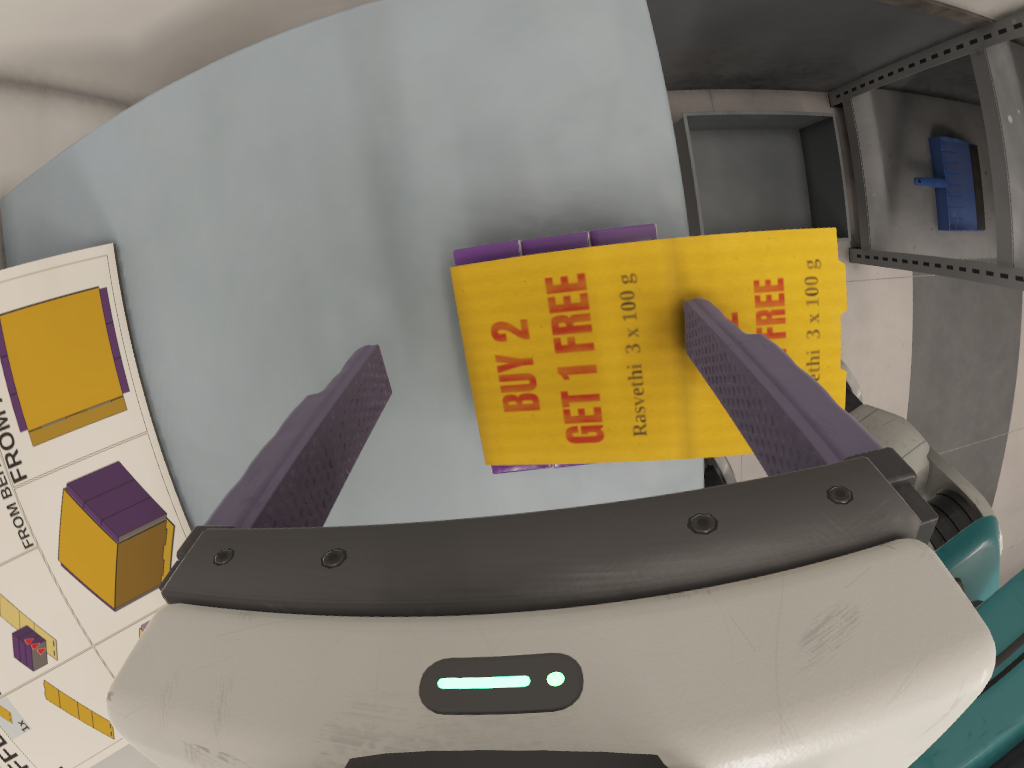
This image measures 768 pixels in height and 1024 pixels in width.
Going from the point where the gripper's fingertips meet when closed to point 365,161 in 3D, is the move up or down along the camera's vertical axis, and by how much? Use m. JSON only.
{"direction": "up", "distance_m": 0.126}

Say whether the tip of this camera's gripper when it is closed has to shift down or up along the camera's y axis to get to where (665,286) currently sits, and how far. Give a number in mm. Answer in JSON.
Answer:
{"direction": "up", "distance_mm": 26}

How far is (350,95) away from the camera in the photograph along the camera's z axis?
10.82 inches

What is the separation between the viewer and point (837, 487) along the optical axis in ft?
0.223

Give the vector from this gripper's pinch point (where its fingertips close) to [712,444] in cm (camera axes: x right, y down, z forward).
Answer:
(8.3, 4.3, 0.8)

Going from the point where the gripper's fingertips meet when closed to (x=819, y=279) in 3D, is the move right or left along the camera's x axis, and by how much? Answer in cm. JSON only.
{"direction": "right", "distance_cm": 12.3}

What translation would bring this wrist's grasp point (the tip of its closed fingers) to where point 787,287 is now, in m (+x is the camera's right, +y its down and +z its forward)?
(0.108, -0.026, -0.020)

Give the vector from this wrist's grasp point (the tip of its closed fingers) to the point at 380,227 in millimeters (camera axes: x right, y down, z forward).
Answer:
(-92, -83, 91)

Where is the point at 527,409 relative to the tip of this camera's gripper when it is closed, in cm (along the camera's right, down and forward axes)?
(-0.1, 2.7, 2.9)

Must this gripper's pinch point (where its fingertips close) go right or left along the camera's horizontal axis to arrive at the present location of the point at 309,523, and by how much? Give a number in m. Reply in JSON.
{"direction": "left", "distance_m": 0.066}

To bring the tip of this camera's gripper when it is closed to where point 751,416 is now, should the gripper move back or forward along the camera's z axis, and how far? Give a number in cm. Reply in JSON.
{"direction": "back", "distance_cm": 7.5}

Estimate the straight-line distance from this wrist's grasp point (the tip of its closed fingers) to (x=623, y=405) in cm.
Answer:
5.1

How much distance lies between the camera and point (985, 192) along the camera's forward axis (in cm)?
87.4

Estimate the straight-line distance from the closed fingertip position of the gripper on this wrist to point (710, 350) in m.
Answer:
0.073

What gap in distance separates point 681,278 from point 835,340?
7.6 centimetres

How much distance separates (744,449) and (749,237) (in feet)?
0.313

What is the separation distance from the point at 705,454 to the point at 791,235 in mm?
105

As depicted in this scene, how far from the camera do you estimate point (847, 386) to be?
68.3 centimetres

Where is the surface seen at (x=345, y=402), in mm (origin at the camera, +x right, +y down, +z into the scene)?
(-58, 6, 169)

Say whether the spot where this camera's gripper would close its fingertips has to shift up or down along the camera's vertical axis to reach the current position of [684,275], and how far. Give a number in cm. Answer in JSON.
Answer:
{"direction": "up", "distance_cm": 3.0}
